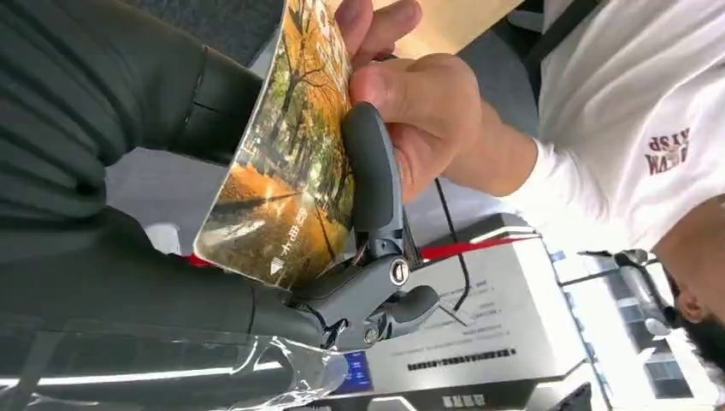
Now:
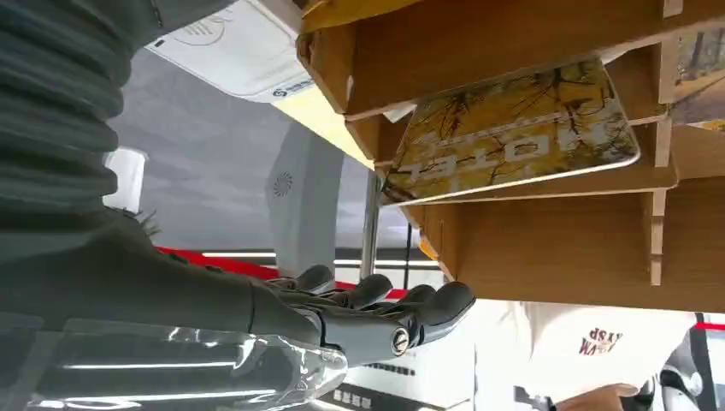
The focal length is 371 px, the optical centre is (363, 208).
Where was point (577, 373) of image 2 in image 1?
[661, 203]
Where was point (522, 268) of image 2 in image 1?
out of view
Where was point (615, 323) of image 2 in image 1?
[676, 121]
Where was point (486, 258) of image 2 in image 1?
out of view
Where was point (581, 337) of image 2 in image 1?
[645, 156]
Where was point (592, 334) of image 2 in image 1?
[652, 146]
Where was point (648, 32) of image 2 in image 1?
out of view
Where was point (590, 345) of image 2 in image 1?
[658, 159]
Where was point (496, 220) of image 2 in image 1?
out of view
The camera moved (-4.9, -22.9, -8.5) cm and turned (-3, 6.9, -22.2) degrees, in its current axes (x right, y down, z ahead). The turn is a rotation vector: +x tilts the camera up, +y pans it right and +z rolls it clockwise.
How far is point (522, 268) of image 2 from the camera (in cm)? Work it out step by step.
Match in image 1: out of view, so can't triangulate
Depth ~ 21.6 cm
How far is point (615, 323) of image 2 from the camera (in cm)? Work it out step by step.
Match in image 1: (676, 121)
Lens distortion: small
Without the rotation = (676, 121) rotated by (3, -6.9, 22.2) degrees = (620, 216)
Disparity in y = 216 - 323 = -107 px
Pixels from centre = 216 - 208 = 8 px
Depth = (focal length * move down - pixels from centre * move ahead) / disparity = (371 * (-22.9) - 8 * (-8.5)) / (-107) = (-8495.9 - (-68)) / (-107) = -8427.9 / (-107) = 78.8 cm
